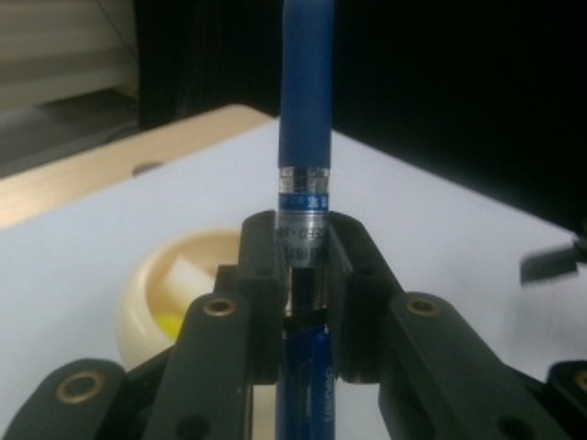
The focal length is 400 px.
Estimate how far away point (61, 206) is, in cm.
35.7
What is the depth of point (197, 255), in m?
0.21
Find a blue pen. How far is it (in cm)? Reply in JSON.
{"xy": [305, 389], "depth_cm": 8.4}
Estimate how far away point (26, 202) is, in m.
0.39
